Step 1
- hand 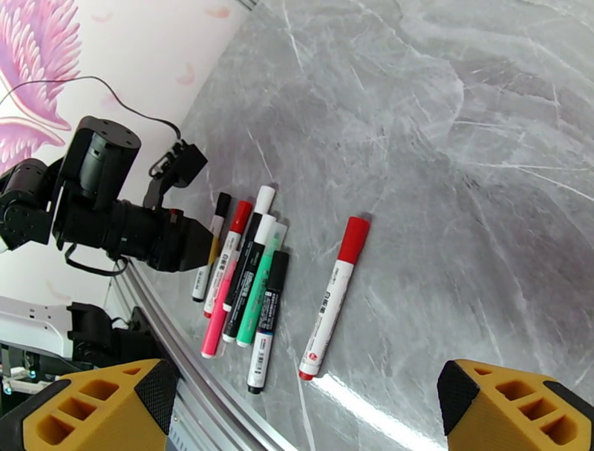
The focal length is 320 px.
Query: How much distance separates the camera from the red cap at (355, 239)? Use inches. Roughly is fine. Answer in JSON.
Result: {"answer_in": 10}
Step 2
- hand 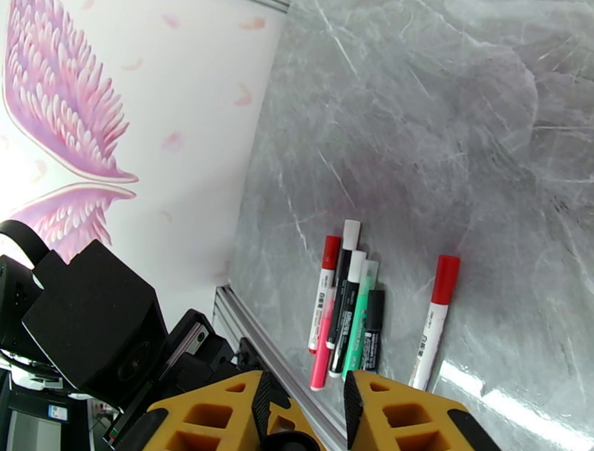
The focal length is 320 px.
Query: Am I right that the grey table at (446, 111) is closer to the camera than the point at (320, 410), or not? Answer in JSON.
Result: {"answer": true}
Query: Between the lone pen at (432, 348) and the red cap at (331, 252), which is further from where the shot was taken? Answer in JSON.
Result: {"answer": "red cap"}
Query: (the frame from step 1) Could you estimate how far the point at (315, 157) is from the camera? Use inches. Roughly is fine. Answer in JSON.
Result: {"answer_in": 13}
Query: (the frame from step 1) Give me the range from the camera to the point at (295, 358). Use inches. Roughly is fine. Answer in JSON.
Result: {"answer_in": 11}
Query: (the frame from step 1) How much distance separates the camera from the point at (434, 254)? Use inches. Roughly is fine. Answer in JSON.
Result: {"answer_in": 9}
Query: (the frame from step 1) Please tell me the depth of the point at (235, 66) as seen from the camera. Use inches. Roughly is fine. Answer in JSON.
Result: {"answer_in": 21}
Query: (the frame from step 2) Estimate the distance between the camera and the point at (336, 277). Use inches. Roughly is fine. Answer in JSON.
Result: {"answer_in": 14}
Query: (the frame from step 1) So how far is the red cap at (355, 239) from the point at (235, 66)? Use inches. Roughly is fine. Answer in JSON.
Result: {"answer_in": 18}
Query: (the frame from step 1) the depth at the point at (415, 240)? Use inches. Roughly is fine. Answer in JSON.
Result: {"answer_in": 9}
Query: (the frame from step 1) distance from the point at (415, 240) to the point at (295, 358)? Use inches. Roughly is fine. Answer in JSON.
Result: {"answer_in": 6}
